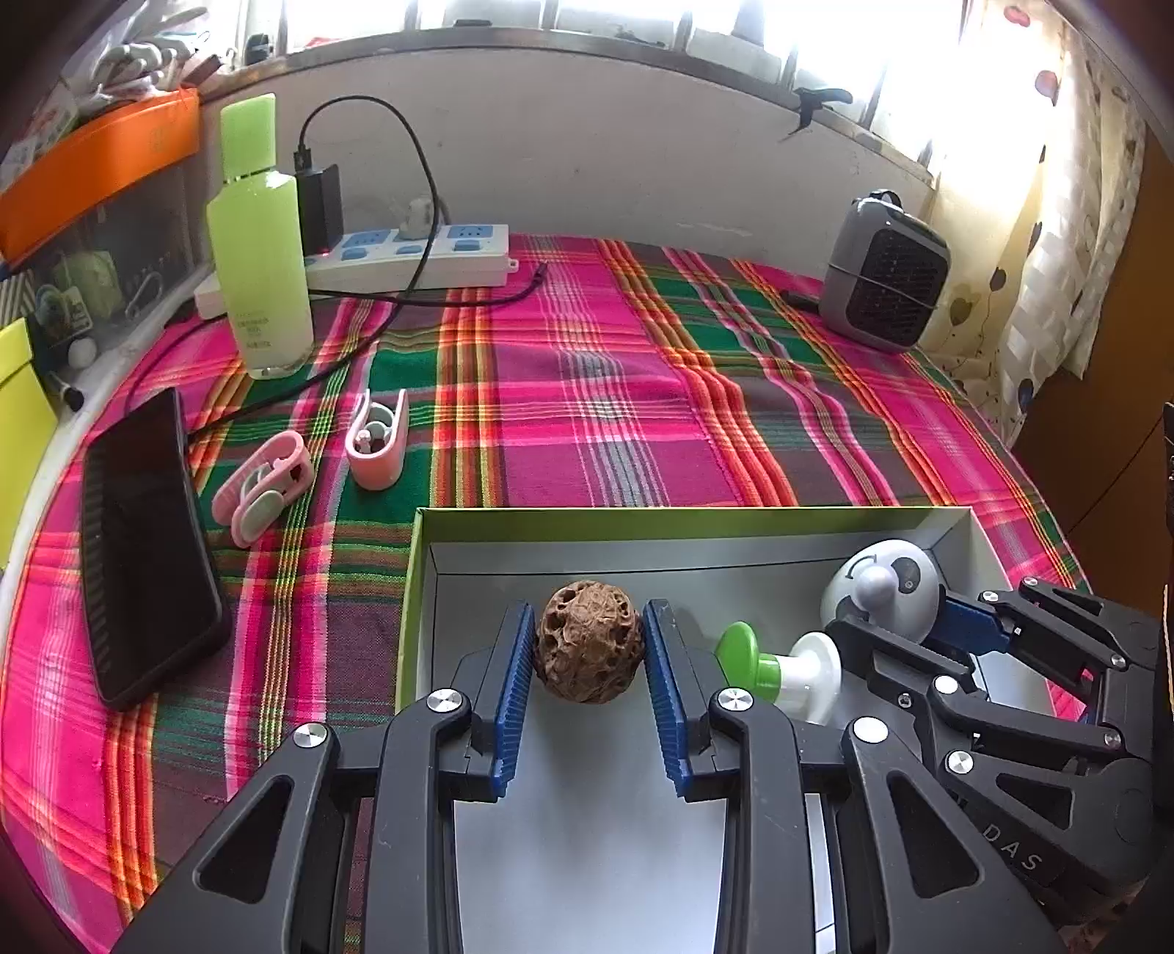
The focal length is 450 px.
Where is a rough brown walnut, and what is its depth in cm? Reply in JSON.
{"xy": [588, 643], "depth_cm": 10.6}
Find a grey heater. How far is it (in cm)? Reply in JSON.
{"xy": [885, 276], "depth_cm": 27.9}
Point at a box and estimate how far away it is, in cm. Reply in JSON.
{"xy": [661, 518], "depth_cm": 13.4}
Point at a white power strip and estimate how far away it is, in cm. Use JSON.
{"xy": [412, 257], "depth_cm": 25.3}
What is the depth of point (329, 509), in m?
0.152
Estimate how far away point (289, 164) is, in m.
0.289
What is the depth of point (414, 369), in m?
0.210
